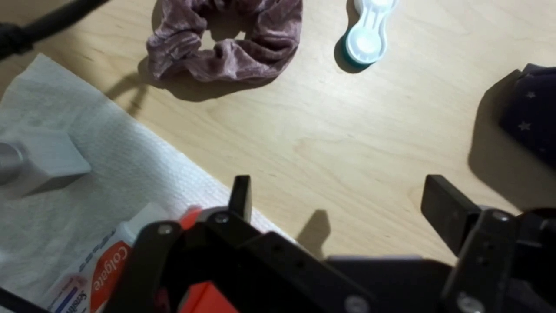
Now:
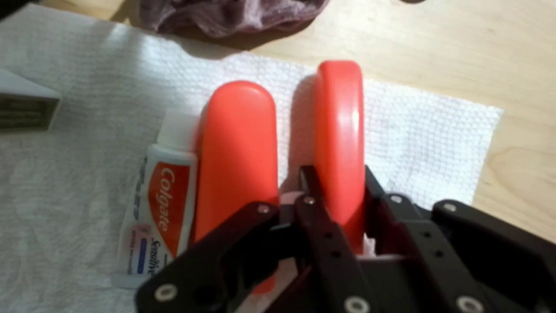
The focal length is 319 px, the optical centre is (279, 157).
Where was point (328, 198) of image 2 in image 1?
moved
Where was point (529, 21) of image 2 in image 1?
[435, 92]
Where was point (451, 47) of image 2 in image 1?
[379, 106]
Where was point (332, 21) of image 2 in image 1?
[292, 80]
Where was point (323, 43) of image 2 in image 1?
[285, 95]
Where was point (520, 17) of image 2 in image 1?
[428, 89]
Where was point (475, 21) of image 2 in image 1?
[397, 89]
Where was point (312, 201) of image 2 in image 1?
on the gripper
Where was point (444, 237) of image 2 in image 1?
on the gripper
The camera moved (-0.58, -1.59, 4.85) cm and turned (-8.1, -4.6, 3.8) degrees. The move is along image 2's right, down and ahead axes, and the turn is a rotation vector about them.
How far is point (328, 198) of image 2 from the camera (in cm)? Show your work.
Same point in image 1: it moved, so can't triangulate
Depth ≈ 14.1 cm
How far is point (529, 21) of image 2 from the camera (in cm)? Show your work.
Same point in image 1: (435, 92)
Lens distortion: small
Without the rotation = (435, 92) rotated by (8.1, 4.6, -3.8) degrees = (469, 27)
Shift in x = 469 − 529 = -60 px
Pixels from centre = 469 − 279 = 190 px
Depth = (focal length × move right − pixels from centre × move ahead) / shift = (319 × (-0.58) − 190 × 4.85) / (-60) = (-185.02 − 921.5) / (-60) = -1106.52 / (-60) = 18.4 cm
